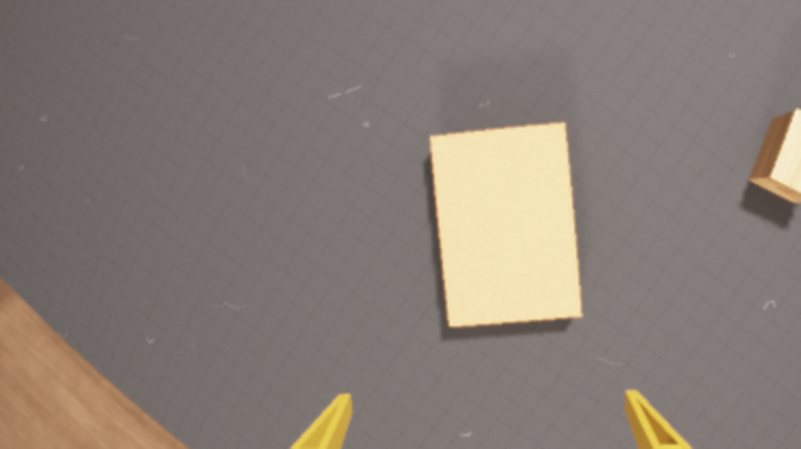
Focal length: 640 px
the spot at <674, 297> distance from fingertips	23 cm
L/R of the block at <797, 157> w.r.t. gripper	right
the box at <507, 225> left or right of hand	right
